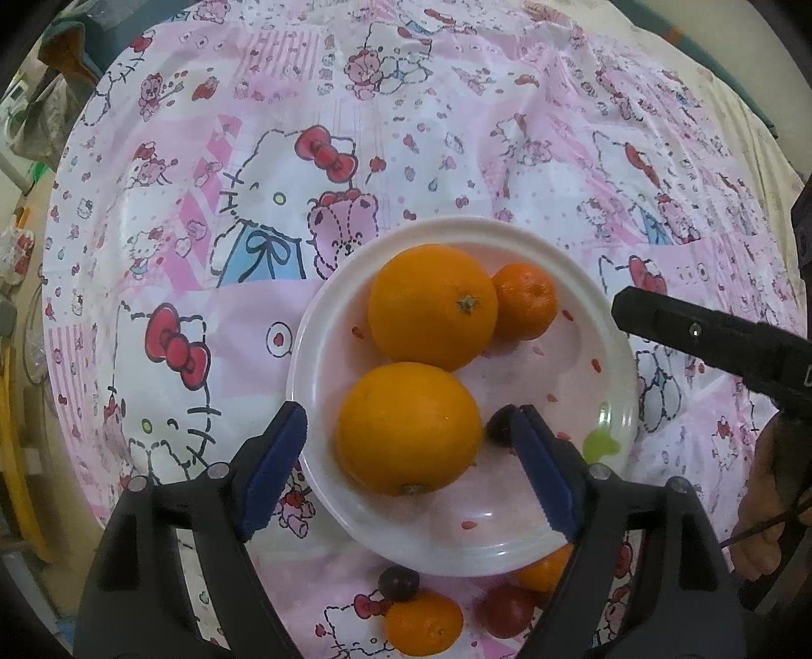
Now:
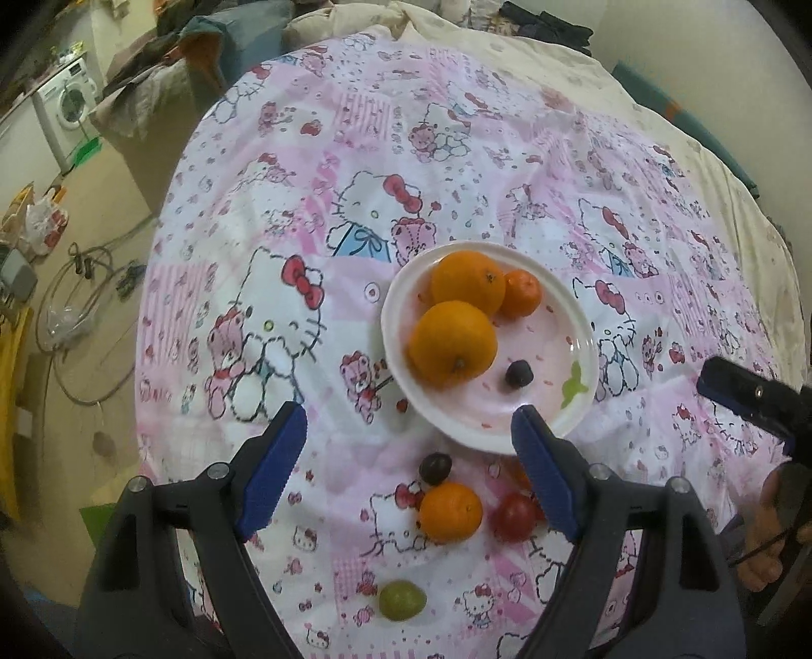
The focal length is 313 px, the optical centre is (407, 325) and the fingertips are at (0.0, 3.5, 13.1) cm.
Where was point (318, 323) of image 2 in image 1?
[206, 409]
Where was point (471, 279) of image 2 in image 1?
[433, 315]
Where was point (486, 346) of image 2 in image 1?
[462, 442]
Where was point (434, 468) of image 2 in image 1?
[398, 588]
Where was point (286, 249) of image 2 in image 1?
[150, 298]
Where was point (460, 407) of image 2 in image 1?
[428, 510]
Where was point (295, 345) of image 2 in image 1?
[182, 452]
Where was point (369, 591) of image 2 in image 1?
out of view
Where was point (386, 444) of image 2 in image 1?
[332, 554]
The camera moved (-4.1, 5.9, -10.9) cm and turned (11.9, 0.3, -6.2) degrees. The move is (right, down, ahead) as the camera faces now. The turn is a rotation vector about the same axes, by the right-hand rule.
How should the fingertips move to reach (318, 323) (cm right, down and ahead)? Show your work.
Same point in image 1: (206, 409)
Lens distortion: too large to triangulate
Estimated depth ≈ 23.0 cm
Right of the camera ≈ -6.8 cm
Down from the camera ≈ -0.2 cm
From the fingertips = (right, down, depth) - fingertips = (-6.8, -0.2, 23.0) - (0.0, 3.5, 13.1) = (-6.8, -3.7, 9.9) cm
Would the fingertips close on that exact spot? no
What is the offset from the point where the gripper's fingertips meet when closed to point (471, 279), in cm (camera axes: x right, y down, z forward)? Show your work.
Same point in image 1: (433, 315)
Lens distortion: small
With the camera's turn undone = (433, 315) rotated by (-11.9, -0.3, 6.2) degrees = (429, 383)
Shift in y = 383 - 279 = 104 px
Pixels from centre = 383 - 325 = 58 px
Depth = (focal length * move down - pixels from centre * move ahead) / shift = (313 * 5.9 - 58 * (-10.9)) / 104 = (1846.7 - (-632.2)) / 104 = 2478.9 / 104 = 23.8 cm
Right of the camera = (x - centre x) * depth / focal length = (471 - 407) * 23.8 / 313 = 4.9 cm
Down from the camera = (y - centre y) * depth / focal length = (279 - 325) * 23.8 / 313 = -3.5 cm
From the fingertips = (right, down, depth) - fingertips = (4.9, -3.5, 23.8) - (0.0, 3.5, 13.1) = (4.9, -7.0, 10.7) cm
Would the fingertips close on that exact spot? no
